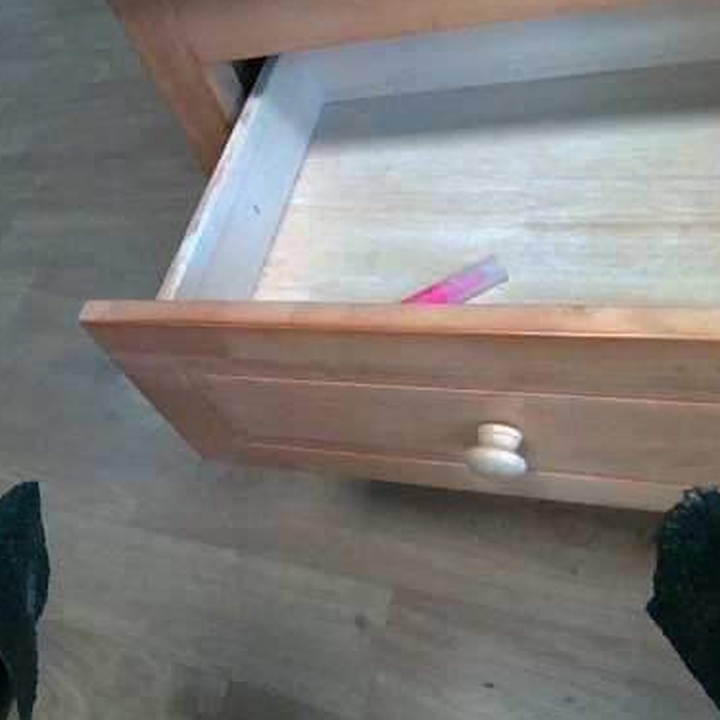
1. Stitching this image onto the right end of a panorama, would the drawer near (586,427) sit nearer the stitch line than the far edge?
No.
2. Is the knob near (498,450) closest to the right or left edge of the photo?
Right.
3. If this photo were cropped to just its right half, would most of the drawer near (586,427) survive the crop?
Yes.
